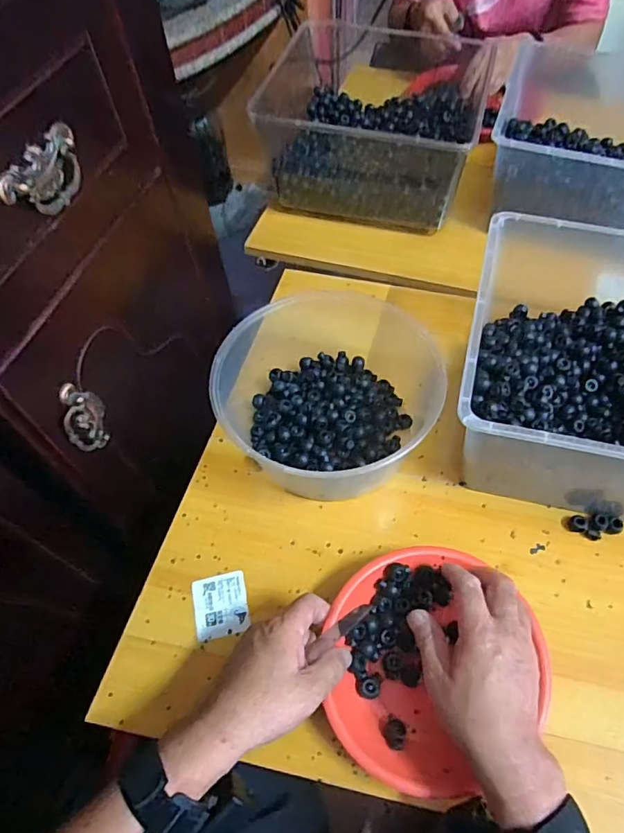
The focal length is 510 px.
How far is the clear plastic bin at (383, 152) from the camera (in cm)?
78.0
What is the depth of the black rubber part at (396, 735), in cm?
43.0
